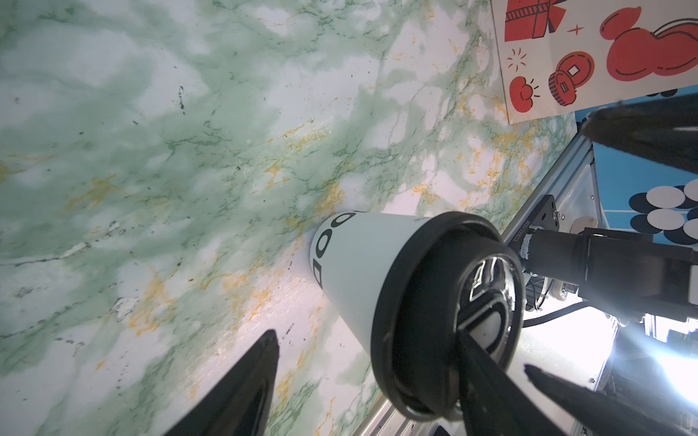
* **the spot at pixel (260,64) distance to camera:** 163 millimetres
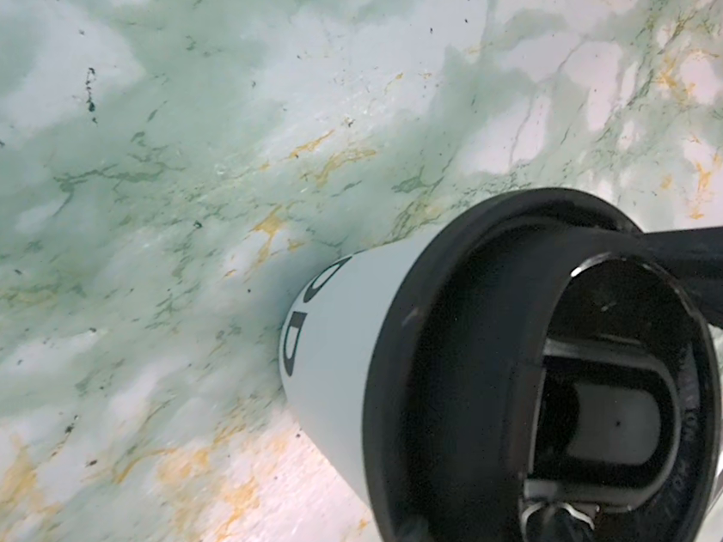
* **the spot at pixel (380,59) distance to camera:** 218 millimetres
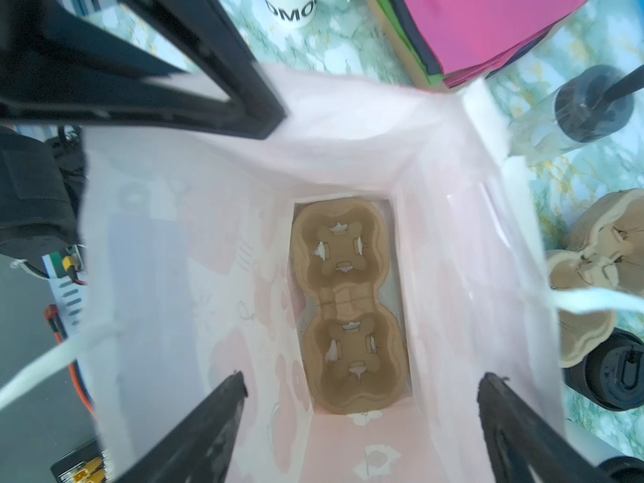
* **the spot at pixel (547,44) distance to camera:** 322 millimetres
